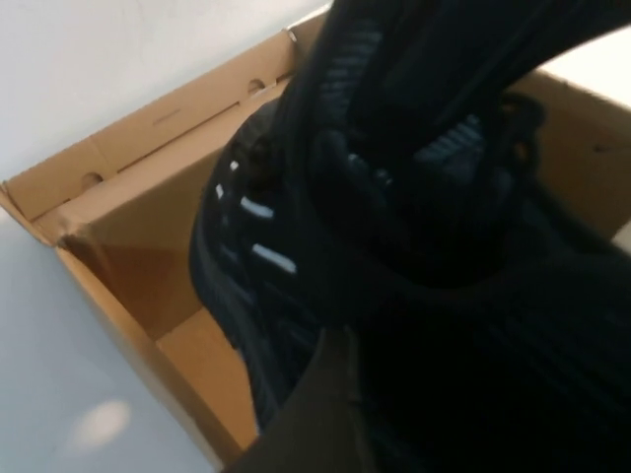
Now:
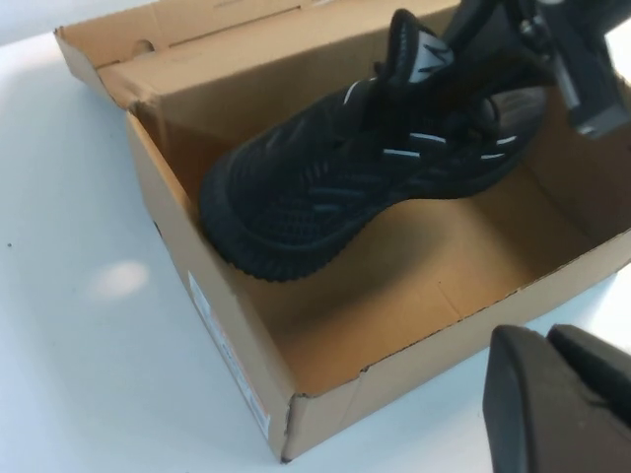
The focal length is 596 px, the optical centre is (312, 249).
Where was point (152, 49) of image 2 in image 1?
[101, 179]
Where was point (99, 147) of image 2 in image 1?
[61, 289]
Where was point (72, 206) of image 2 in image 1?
[41, 358]
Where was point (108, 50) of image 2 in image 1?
[57, 192]
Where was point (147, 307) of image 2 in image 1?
[132, 449]
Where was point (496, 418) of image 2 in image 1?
on the gripper
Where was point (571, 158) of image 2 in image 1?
[544, 174]
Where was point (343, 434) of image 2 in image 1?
out of view
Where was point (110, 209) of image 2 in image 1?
[80, 351]
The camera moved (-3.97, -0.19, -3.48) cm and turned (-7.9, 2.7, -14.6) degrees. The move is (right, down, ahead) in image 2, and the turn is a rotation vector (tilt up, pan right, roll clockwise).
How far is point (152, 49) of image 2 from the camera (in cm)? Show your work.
Same point in image 1: (101, 179)
Lens distortion: small
With the camera's turn undone = (101, 179) rotated by (7.9, -2.7, 14.6) degrees = (98, 35)
Shift in x = 98 - 152 = -54 px
Pixels from centre = 98 - 312 = -214 px
Depth = (focal length * move right - pixels from centre * move ahead) / shift = (596 * (-3.97) - (-214) * (-3.48)) / (-54) = (-2366.12 - 744.72) / (-54) = -3110.84 / (-54) = 57.6 cm
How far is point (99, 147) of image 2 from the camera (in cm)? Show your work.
Same point in image 1: (61, 289)
Lens distortion: small
With the camera's turn undone = (61, 289) rotated by (7.9, -2.7, 14.6) degrees = (34, 137)
Shift in x = 34 - 99 = -65 px
Pixels from centre = 34 - 312 = -278 px
Depth = (focal length * move right - pixels from centre * move ahead) / shift = (596 * (-3.97) - (-278) * (-3.48)) / (-65) = (-2366.12 - 967.44) / (-65) = -3333.56 / (-65) = 51.3 cm
